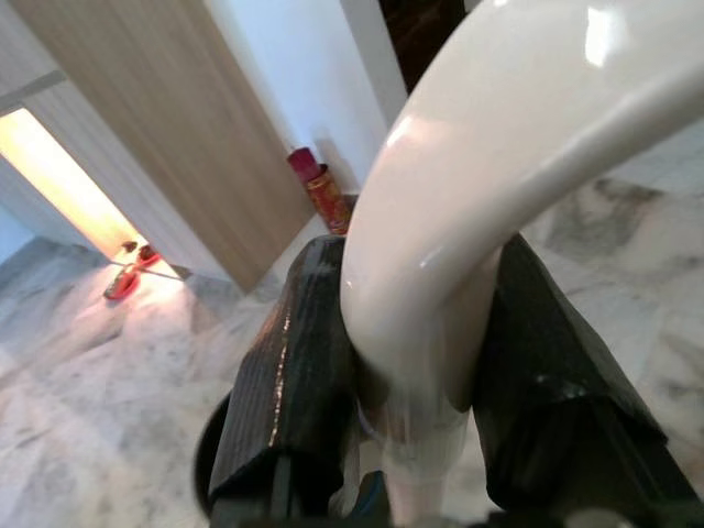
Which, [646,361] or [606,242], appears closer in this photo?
[646,361]

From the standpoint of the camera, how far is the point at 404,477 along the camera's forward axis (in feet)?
0.327

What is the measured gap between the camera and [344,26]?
1.024m

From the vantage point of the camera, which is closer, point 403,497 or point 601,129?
point 601,129

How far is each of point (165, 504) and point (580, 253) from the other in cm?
108.8

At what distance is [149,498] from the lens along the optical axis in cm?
100.8

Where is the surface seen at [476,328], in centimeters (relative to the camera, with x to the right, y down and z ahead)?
(1.7, 1.0, 6.2)

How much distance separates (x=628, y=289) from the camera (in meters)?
0.930

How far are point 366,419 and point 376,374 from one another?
0.063ft

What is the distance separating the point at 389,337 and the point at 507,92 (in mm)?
37

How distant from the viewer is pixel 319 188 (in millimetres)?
1337

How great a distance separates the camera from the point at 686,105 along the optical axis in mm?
54

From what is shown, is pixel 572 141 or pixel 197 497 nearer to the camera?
pixel 572 141

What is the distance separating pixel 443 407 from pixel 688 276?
107.0 cm

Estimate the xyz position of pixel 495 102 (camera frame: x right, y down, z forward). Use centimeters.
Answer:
(2.0, -2.2, 6.3)

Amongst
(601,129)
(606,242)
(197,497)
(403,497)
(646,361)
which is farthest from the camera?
(606,242)

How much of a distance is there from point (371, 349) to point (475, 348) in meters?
0.015

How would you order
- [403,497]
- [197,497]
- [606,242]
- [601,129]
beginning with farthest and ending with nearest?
1. [606,242]
2. [197,497]
3. [403,497]
4. [601,129]

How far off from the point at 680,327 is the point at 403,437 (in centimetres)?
101.6

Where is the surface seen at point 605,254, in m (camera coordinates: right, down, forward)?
(0.566, -0.008, 0.997)

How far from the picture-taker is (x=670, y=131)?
0.058m

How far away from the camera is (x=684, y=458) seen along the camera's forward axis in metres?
0.782

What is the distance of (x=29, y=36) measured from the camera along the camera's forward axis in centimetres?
93.5
